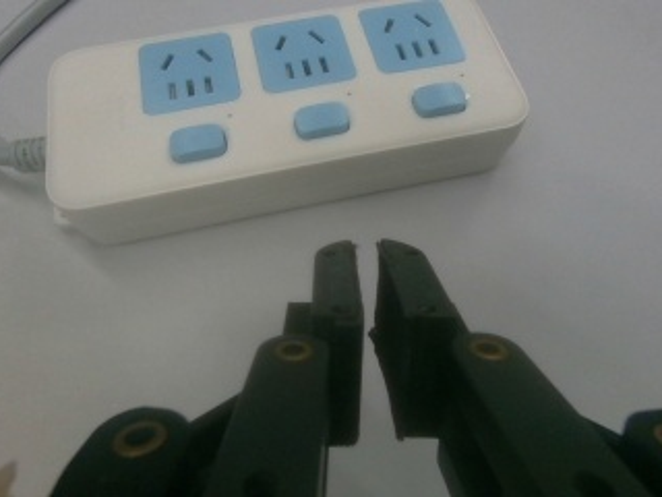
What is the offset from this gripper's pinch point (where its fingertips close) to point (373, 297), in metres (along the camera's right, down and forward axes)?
(0.007, 0.010, 0.045)

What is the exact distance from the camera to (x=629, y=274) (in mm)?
166

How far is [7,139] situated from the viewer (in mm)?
185

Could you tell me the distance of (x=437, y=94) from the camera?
0.514 ft

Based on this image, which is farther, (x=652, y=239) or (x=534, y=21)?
(x=534, y=21)

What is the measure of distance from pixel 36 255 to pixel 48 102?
56 millimetres

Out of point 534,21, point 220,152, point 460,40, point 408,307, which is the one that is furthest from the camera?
point 534,21

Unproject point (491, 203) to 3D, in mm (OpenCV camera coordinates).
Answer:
(63, -17, 177)

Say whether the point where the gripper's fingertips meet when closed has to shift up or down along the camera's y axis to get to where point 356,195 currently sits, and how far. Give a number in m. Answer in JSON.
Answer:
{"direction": "up", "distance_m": 0.027}

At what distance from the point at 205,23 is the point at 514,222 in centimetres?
16.8

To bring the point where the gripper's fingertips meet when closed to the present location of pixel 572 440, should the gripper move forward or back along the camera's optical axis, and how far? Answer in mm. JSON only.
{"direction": "back", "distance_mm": 59}

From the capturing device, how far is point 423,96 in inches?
6.16

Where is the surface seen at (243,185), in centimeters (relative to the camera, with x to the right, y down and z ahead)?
(-2.9, -2.1, 15.0)

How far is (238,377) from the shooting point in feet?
0.486

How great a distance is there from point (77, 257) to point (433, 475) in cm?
14.4

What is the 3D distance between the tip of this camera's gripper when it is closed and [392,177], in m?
0.065

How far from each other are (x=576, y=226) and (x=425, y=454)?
0.337ft

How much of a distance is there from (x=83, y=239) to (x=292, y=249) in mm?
79

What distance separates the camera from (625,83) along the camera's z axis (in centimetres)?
20.3

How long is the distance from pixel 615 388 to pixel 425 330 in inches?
4.45

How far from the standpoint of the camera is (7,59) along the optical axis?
7.98 inches

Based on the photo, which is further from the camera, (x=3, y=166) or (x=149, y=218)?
(x=3, y=166)

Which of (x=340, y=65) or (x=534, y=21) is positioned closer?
(x=340, y=65)

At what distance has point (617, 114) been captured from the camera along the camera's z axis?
0.196 meters

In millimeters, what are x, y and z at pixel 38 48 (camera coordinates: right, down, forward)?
(-136, -93, 206)

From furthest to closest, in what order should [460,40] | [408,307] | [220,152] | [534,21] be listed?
[534,21], [460,40], [220,152], [408,307]

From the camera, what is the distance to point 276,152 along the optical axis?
149 mm
